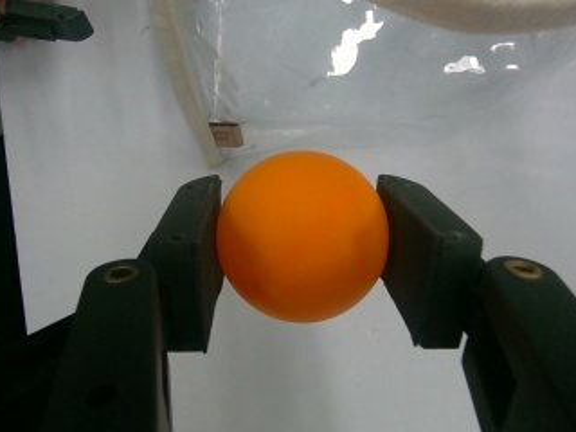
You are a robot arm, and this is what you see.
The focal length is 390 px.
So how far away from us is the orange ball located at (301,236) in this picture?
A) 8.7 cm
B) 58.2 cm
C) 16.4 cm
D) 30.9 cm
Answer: A
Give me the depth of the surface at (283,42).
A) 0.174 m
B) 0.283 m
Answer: B
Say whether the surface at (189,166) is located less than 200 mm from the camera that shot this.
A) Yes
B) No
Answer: B
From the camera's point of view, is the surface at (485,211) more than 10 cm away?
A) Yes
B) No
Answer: A
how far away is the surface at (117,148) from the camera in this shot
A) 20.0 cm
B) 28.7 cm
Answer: B
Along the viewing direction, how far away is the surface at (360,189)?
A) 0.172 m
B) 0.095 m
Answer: B
